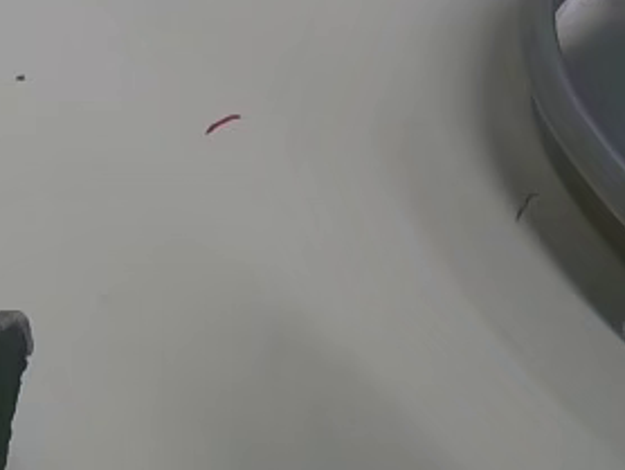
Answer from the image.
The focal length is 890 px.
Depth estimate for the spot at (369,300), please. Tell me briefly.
The distance between the lens and the spot at (369,300) is 16.3cm.
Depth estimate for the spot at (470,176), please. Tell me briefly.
The distance between the lens and the spot at (470,176) is 17.9cm.
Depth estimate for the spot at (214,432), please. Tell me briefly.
The distance between the lens and the spot at (214,432) is 14.7cm.
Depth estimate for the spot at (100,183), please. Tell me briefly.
The distance between the lens and the spot at (100,183) is 17.5cm.
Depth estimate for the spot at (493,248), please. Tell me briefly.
The distance between the lens and the spot at (493,248) is 17.0cm.
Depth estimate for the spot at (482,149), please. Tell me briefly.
The distance between the lens and the spot at (482,149) is 18.3cm.
